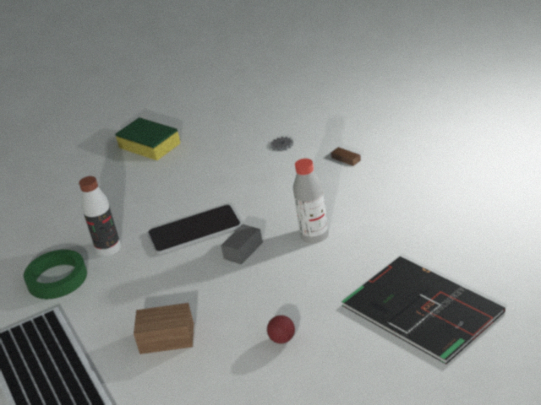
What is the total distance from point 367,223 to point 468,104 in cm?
42.4

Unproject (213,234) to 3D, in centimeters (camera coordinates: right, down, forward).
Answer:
(-10.0, 5.7, 168.7)

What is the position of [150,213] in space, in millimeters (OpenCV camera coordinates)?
(-222, 21, 1781)

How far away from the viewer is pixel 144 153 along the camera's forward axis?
193.9cm

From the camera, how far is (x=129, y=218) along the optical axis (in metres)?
1.778

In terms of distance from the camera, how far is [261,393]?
1.371 meters

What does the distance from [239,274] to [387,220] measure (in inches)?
10.77

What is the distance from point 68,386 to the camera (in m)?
1.418

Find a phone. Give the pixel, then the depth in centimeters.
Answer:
(193,229), 170.5 centimeters

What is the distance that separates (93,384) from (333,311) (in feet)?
1.236

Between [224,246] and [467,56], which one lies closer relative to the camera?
[224,246]

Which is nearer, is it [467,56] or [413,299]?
[413,299]

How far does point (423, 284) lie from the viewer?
1.496 meters

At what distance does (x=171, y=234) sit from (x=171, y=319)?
0.878 ft

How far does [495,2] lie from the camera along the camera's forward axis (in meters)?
2.291

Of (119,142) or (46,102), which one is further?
(46,102)

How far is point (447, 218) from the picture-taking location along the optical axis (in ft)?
5.369

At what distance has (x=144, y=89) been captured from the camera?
219.4 cm

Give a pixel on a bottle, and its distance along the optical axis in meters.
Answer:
(309, 202), 1.587 meters
